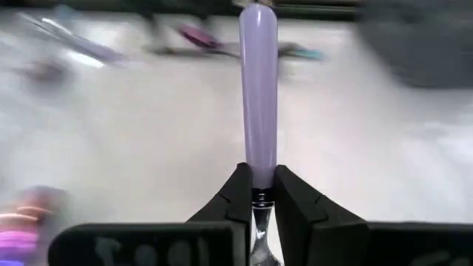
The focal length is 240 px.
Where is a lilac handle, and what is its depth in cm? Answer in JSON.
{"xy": [259, 21], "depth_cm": 10.4}
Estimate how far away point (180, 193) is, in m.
0.194
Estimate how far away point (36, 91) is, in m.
0.271
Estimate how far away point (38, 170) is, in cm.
19.9
